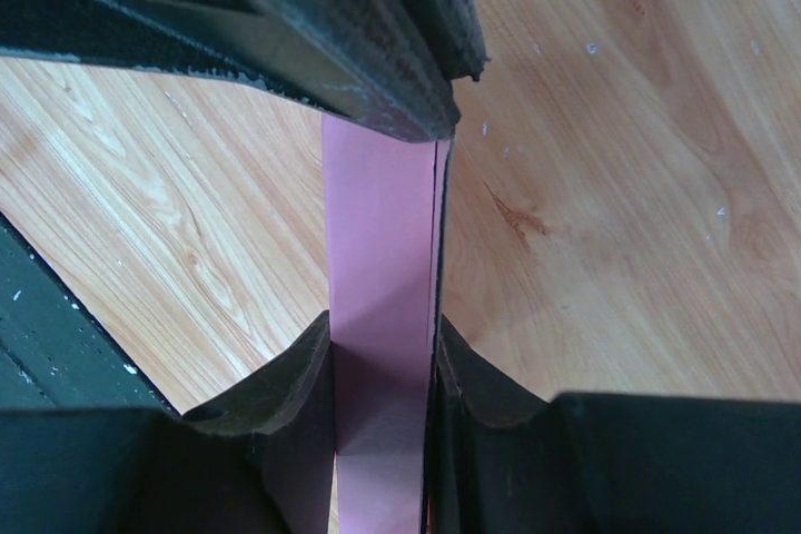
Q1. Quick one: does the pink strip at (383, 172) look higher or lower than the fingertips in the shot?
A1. In the shot, the pink strip at (383, 172) appears higher than the fingertips.

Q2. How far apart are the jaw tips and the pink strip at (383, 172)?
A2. The gap is 67 millimetres.

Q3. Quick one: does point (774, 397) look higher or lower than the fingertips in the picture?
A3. In the picture, point (774, 397) appears lower than the fingertips.

